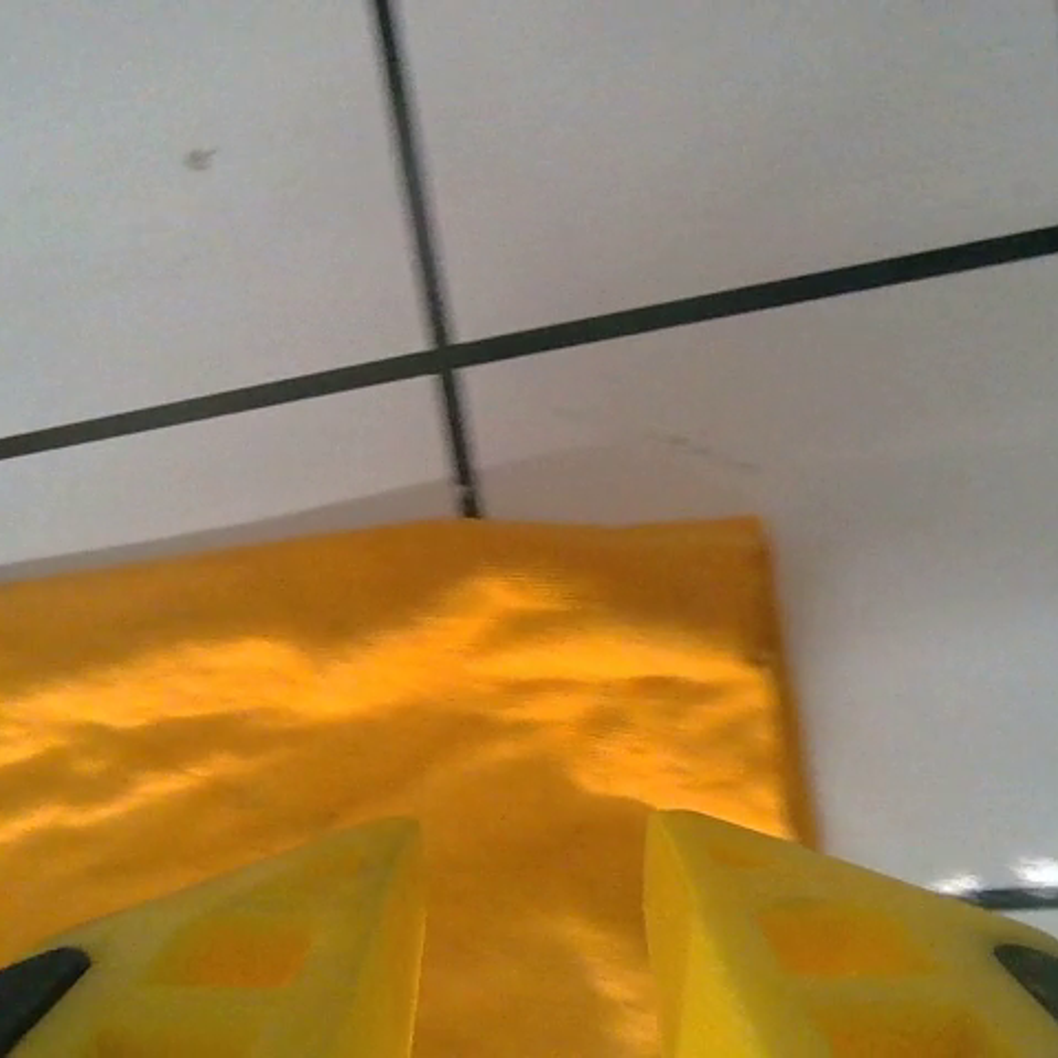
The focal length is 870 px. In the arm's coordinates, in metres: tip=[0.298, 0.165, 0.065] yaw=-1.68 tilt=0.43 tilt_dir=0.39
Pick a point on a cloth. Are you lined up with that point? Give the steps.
Cloth: pixel (47, 754)
Going straight down, the gripper lands at: (597, 724)
Offset right in the picture ≈ -0.105 m
Offset up in the picture ≈ -0.012 m
Picture right, in the arm's axes = (cos(yaw), sin(yaw)) = (cos(-1.68), sin(-1.68)) = (-0.109, -0.994)
Picture up, in the arm's axes = (-sin(yaw), cos(yaw)) = (0.994, -0.109)
Move = offset right × picture right + offset up × picture up = -0.105 × (-0.109, -0.994) + (-0.012) × (0.994, -0.109) = (0.000, 0.106) m
New position = tip + move = (0.298, 0.165) + (0.000, 0.106) = (0.298, 0.271) m
Distance to move = √(0.000² + 0.106²) = 0.106 m
Lined up (within 0.02 m)? 0.106 ≥ 0.02, so no
